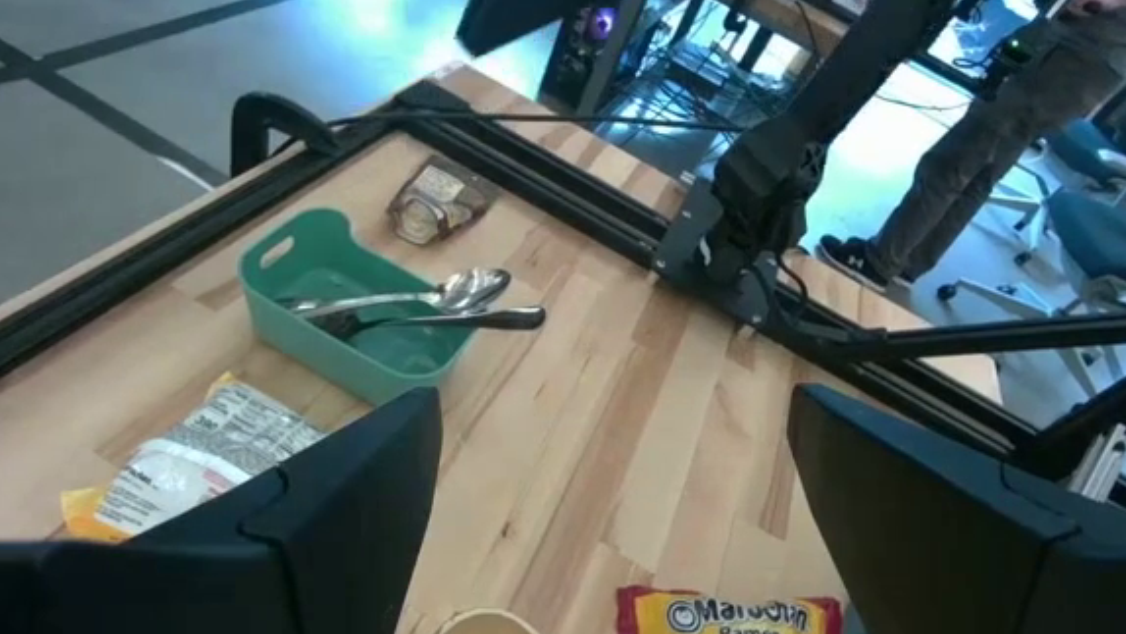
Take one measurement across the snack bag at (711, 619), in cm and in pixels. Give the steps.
Actual size ≈ 14.2 cm
Edges: (618, 619), (840, 619)
Size in pixels = 840 − 618 = 222 px
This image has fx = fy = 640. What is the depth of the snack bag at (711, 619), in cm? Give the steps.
Distance from the camera = focal length × actual size ÷ size in pixels = 640 × 14.2 ÷ 222 = 40.9 cm
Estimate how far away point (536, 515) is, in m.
0.425
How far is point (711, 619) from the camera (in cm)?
37.5
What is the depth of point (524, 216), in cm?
63.9
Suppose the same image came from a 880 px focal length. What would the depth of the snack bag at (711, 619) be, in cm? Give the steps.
Distance from the camera = focal length × actual size ÷ size in pixels = 880 × 14.2 ÷ 222 = 56.3 cm
